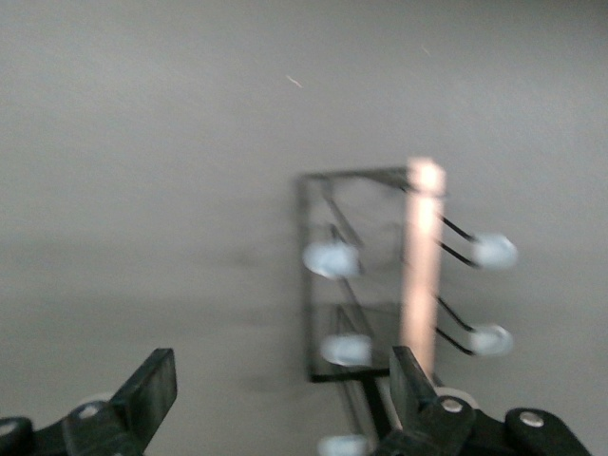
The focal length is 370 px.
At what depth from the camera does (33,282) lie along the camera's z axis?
1.239 ft

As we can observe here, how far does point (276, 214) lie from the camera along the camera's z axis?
37.9 centimetres

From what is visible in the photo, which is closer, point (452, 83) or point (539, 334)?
point (452, 83)

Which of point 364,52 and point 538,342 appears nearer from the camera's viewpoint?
point 364,52

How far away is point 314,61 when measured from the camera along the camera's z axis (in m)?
0.354

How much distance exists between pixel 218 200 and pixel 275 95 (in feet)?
0.387

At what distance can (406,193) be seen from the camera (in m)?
0.383

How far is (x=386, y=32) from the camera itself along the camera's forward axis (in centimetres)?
35.3

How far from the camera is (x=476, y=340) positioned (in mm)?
414

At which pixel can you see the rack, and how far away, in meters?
(380, 285), 0.400 meters

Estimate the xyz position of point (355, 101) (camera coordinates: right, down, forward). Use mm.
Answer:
(48, -129, 363)

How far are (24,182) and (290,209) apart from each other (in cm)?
26.3

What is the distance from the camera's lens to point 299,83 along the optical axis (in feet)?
1.171

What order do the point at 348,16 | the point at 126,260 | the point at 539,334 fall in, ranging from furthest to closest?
the point at 539,334 > the point at 126,260 > the point at 348,16

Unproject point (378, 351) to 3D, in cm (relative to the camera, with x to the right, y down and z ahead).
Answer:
(8.1, 13.5, 41.4)

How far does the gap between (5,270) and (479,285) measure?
0.502 metres

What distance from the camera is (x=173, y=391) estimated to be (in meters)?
0.150

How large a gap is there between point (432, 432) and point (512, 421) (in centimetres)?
2.3
